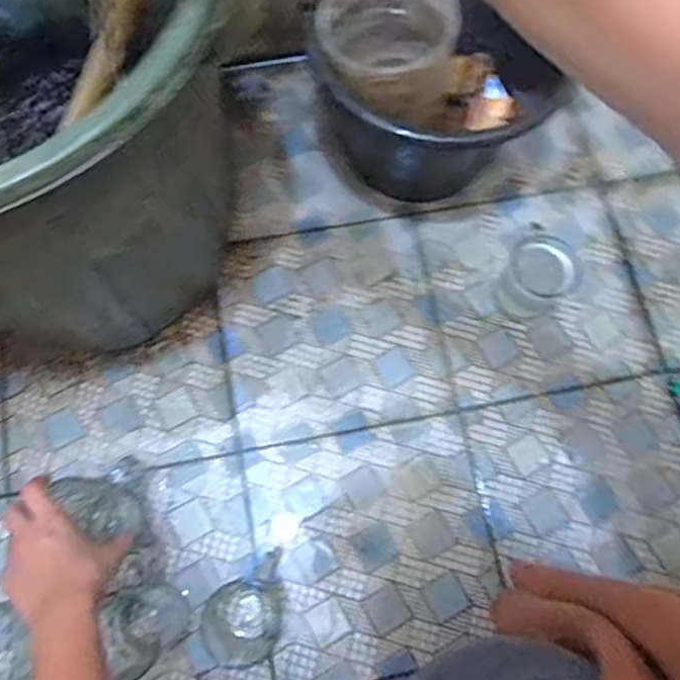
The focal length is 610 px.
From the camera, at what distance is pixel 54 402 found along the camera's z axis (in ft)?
2.23

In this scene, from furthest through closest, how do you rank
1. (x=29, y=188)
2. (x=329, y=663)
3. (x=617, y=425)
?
(x=617, y=425), (x=329, y=663), (x=29, y=188)

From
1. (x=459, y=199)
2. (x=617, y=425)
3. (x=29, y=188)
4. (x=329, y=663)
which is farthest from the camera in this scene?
(x=459, y=199)

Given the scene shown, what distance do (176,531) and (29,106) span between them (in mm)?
439

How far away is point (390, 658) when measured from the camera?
24.21 inches

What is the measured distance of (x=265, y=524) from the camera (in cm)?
64.8

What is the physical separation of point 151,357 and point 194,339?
54 millimetres

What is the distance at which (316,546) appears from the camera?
64.6cm

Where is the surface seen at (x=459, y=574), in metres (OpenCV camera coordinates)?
(0.125, 0.244, 0.640)

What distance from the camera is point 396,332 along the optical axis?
716 millimetres

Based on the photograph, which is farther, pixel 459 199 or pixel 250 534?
pixel 459 199

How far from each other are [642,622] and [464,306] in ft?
1.48

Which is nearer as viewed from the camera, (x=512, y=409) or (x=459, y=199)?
(x=512, y=409)

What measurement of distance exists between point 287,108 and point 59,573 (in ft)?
1.93

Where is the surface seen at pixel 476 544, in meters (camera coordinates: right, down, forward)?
(0.143, 0.216, 0.648)

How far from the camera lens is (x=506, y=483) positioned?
2.197 ft

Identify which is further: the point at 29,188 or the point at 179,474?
the point at 179,474

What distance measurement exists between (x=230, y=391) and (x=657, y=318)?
1.671ft

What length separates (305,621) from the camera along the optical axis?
0.62m

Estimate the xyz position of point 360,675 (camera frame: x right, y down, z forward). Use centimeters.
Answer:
(2.1, 33.5, 61.1)

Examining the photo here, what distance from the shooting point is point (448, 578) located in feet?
2.10

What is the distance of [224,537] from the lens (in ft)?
2.11

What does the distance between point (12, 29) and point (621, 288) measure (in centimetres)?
70.7
